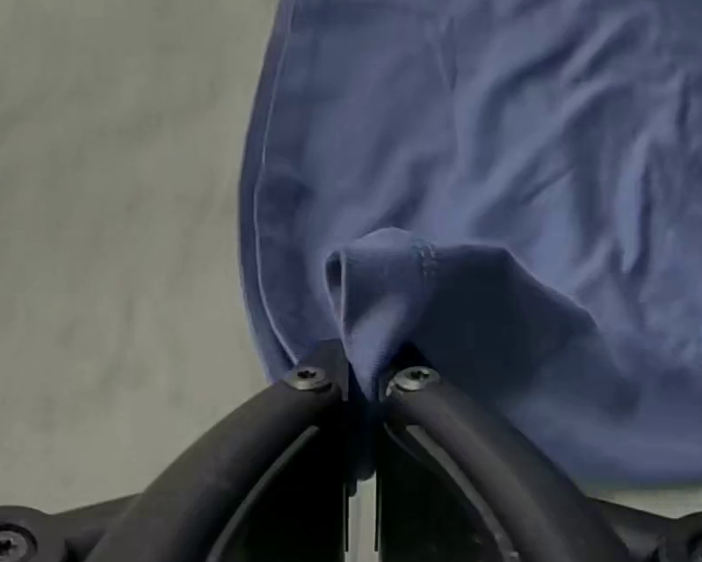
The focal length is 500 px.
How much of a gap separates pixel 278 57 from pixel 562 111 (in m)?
0.16

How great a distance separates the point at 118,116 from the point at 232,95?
0.06 m

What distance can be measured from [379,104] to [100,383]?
0.18 metres

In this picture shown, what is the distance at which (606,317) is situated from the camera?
20.3cm

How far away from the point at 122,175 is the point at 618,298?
236 millimetres

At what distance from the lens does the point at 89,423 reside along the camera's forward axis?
0.18 meters

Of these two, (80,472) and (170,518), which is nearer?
(170,518)

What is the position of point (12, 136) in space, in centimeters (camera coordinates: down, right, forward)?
(-6.5, -18.4, 22.4)

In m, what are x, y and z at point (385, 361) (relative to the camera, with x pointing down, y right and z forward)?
(0.017, 0.007, 0.106)

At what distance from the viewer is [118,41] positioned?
0.831 feet

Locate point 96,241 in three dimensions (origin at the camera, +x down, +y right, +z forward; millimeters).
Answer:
(-12, -114, 208)

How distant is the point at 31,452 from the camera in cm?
17.3

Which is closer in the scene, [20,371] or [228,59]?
[20,371]

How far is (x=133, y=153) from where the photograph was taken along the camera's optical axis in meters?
0.23

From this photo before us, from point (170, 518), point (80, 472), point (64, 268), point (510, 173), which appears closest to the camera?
point (170, 518)

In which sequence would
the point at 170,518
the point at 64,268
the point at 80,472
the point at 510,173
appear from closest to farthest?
the point at 170,518, the point at 80,472, the point at 64,268, the point at 510,173

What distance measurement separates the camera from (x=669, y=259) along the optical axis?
0.22 meters

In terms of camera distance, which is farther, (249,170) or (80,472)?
(249,170)

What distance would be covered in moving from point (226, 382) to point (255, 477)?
0.12 m

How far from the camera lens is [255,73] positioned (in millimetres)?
247

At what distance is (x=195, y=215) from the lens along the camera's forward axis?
0.708 feet

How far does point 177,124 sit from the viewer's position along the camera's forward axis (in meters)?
0.23
